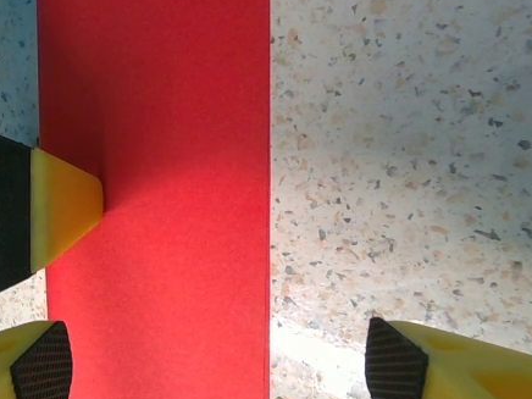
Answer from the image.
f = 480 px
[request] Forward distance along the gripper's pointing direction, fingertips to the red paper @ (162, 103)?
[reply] About 8.4 centimeters.
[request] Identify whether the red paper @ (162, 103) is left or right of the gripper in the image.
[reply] Left.
